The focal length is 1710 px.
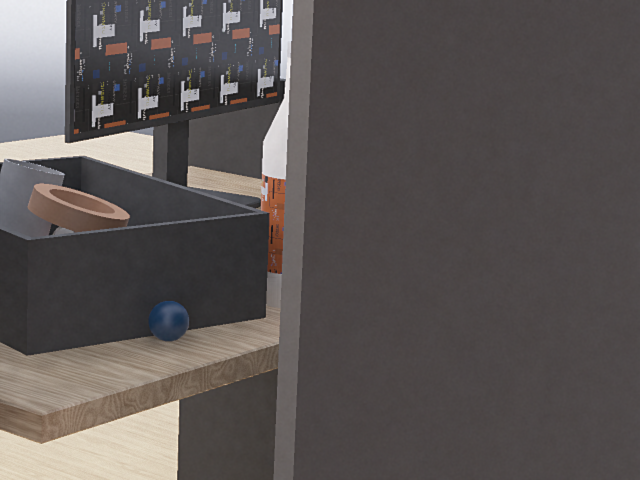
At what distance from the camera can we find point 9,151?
7571 mm

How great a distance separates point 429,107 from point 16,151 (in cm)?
632.6

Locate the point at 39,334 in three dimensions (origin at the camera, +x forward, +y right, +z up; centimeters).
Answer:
(172.8, -28.4, -9.6)

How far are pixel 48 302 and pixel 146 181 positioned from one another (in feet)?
1.188

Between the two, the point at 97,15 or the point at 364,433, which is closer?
the point at 364,433

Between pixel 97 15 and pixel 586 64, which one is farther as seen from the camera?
pixel 97 15

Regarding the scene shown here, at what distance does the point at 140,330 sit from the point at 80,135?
0.504 m

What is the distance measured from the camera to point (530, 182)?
157.9cm

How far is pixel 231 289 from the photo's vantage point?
186.9 centimetres

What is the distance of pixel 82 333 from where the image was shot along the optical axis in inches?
69.30

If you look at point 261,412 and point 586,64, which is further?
point 261,412

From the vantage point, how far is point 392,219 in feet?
4.624

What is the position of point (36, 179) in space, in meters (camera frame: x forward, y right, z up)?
(1.976, -0.329, 0.070)

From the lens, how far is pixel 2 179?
1989 mm

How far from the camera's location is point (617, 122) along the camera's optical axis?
1.696 m

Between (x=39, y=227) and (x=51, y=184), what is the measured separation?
0.052m

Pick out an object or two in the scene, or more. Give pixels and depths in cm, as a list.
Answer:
- ball (168, 321): 177.4 cm
- mug (19, 194): 197.6 cm

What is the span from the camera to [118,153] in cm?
764.5
